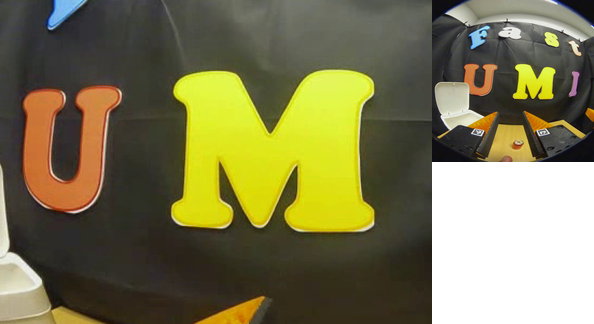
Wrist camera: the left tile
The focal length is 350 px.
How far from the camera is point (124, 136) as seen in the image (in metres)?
0.625

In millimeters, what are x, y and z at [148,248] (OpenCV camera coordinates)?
(-140, 182, 632)

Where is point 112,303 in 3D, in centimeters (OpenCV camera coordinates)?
(-26.7, 34.9, 69.7)

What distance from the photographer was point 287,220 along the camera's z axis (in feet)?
1.715

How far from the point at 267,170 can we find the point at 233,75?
0.605ft

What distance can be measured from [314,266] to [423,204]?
0.690 ft

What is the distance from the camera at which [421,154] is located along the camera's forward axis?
1.483ft

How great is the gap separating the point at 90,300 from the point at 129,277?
0.173 m

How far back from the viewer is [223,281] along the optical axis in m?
0.586

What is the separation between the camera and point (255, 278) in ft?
1.847

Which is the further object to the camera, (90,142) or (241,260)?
(90,142)

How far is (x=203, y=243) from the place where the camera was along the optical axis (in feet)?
1.917

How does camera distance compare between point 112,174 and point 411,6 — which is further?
point 112,174

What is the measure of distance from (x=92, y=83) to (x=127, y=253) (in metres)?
0.371

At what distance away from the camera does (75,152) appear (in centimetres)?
66.3

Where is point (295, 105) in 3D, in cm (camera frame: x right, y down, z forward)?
(12.1, -10.0, 51.3)

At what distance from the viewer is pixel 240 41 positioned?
54.9cm

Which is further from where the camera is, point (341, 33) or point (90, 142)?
point (90, 142)

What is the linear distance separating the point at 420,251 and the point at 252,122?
0.360 metres

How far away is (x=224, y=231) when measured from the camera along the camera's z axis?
56.6 cm

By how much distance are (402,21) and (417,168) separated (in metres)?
0.286
